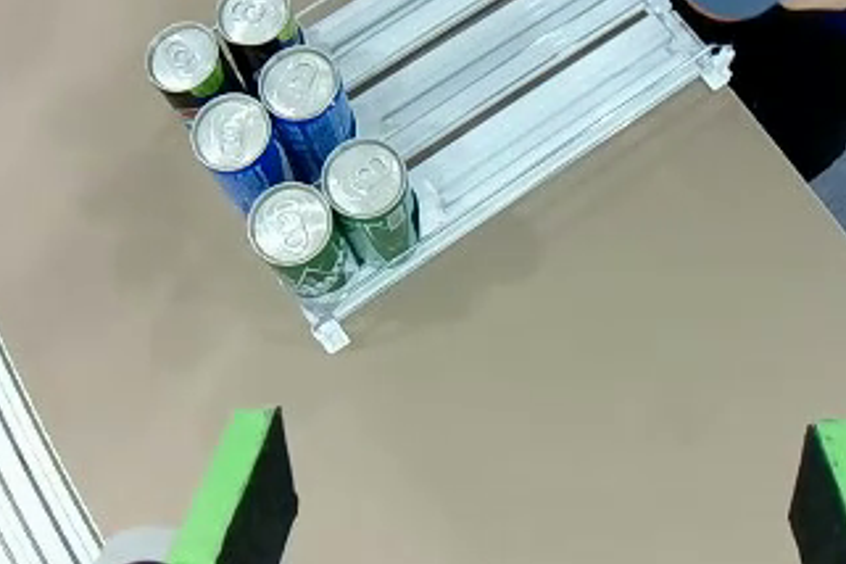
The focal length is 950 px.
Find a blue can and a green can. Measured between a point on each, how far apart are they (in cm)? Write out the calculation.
Blue can: at (304, 96), depth ≈ 58.3 cm
Green can: at (367, 191), depth ≈ 56.6 cm
Offset across the image ≈ 7.3 cm
Depth offset = 58.3 - 56.6 = 1.7 cm
Distance = sqrt(offset across the image^2 + depth offset^2) = sqrt(7.3^2 + 1.7^2) = 7.5 cm
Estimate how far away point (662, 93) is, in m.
0.741
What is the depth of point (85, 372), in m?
0.656
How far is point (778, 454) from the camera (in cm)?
65.7
